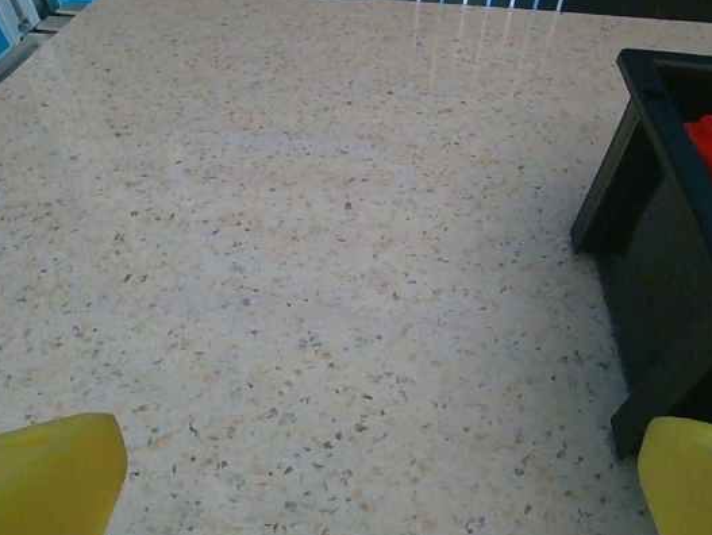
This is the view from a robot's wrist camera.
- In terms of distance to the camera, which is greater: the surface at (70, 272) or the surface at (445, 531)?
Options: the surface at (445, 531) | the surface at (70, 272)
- the surface at (70, 272)
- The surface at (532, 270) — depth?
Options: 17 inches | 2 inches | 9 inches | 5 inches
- 9 inches
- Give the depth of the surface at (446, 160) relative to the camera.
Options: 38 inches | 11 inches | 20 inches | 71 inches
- 11 inches
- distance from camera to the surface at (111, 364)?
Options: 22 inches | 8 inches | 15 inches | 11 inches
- 8 inches
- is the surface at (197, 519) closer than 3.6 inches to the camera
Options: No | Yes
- No
